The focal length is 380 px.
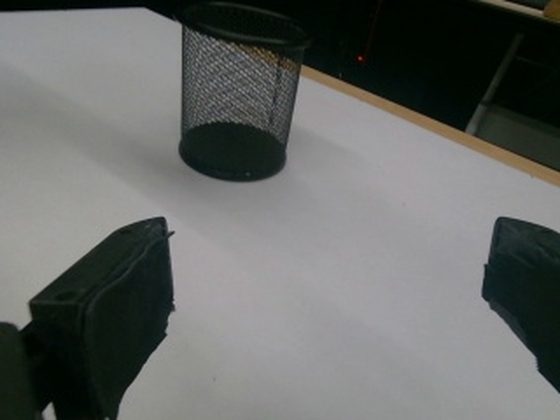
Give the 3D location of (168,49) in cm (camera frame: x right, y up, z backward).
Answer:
(-13.6, 19.8, -47.4)

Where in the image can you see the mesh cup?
(244,91)

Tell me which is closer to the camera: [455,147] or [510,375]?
[510,375]

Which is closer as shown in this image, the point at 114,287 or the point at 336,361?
the point at 114,287

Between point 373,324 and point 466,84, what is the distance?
164.1cm

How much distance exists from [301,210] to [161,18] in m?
0.476

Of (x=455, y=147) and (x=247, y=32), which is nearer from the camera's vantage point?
(x=247, y=32)

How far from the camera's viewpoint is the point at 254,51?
21.7 cm

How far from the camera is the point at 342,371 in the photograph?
0.170 meters

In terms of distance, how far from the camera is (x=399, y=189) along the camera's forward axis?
301 millimetres

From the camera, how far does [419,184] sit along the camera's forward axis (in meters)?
0.312

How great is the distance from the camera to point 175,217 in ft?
0.765

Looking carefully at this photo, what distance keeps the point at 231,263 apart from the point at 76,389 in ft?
0.493

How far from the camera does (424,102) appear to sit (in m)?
1.695

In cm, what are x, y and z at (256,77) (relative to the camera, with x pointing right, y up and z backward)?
(-1.4, 7.9, -22.9)

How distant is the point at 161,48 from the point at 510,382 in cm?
48.7

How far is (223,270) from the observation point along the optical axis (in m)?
0.206

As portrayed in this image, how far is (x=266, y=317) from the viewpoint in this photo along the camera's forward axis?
0.613 ft
